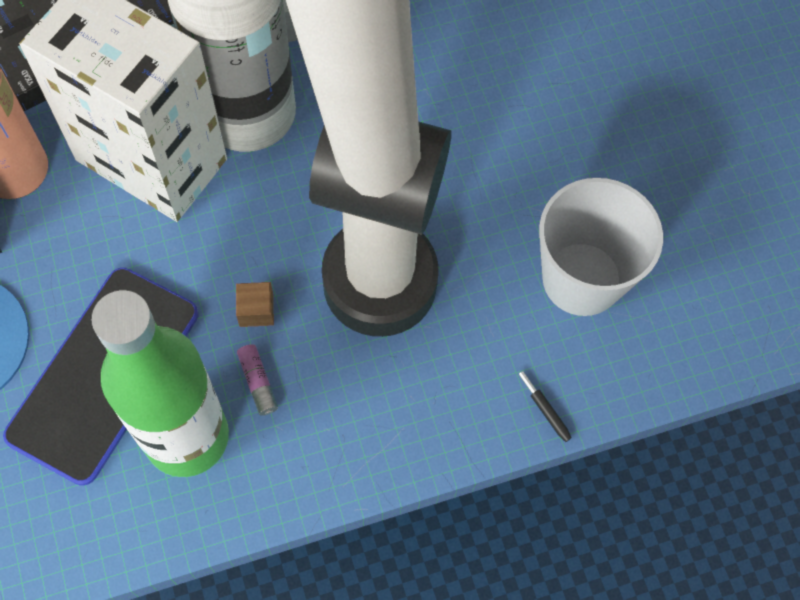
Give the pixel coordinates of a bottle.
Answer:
[159, 387]

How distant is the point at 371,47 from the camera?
1.563 ft

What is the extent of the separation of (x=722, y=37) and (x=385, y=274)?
37.5cm

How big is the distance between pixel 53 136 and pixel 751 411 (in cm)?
118.1

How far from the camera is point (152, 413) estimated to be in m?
0.692

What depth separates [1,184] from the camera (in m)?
0.876

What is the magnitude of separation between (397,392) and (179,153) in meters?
0.228

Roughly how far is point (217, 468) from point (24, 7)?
15.83 inches

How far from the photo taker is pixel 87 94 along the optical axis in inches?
30.56

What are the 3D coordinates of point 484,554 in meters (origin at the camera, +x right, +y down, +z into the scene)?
(0.118, 0.356, 1.671)

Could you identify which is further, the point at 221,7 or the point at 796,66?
the point at 796,66

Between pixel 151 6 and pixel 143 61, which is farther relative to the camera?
pixel 151 6

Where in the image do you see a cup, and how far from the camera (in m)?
(597, 244), 0.889 m

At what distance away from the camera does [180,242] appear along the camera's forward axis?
89.2 centimetres

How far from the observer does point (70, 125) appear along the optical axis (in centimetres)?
85.1

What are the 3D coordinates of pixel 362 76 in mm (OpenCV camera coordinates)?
(-16, -94, 503)

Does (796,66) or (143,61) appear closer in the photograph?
(143,61)

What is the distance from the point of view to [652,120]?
3.081 ft

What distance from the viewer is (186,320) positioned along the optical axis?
2.823 ft
